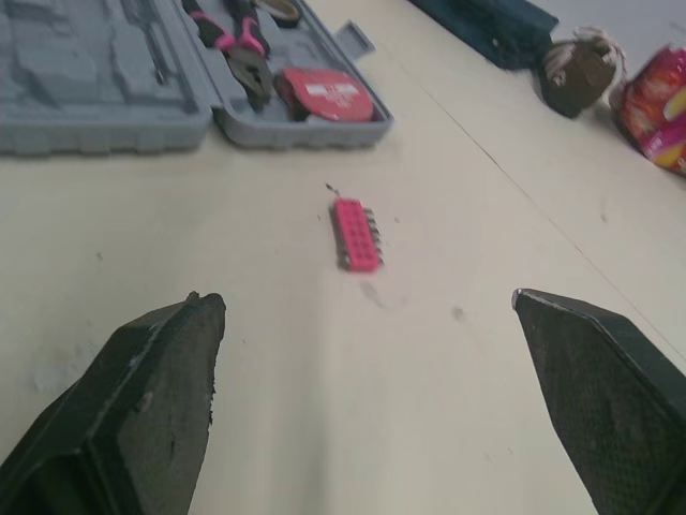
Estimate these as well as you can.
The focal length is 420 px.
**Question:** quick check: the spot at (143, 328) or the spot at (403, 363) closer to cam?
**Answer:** the spot at (143, 328)

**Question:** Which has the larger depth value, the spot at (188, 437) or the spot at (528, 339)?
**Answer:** the spot at (528, 339)

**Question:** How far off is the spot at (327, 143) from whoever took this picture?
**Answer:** 11.1 inches

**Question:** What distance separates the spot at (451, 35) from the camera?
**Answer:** 21.6 inches

